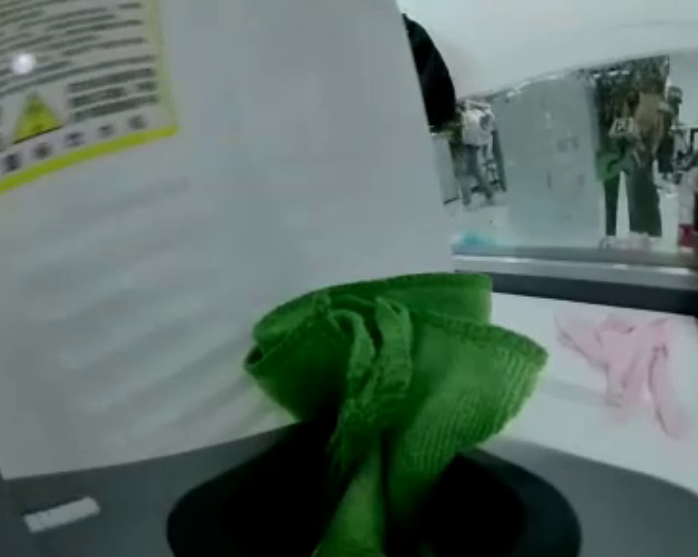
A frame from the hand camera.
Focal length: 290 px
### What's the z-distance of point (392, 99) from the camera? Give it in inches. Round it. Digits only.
5

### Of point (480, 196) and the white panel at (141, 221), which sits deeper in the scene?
point (480, 196)

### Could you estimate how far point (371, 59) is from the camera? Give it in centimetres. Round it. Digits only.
11

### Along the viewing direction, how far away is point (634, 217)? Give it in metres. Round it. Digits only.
0.37

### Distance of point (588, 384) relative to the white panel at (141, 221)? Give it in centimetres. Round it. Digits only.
39

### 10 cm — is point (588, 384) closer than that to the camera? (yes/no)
no

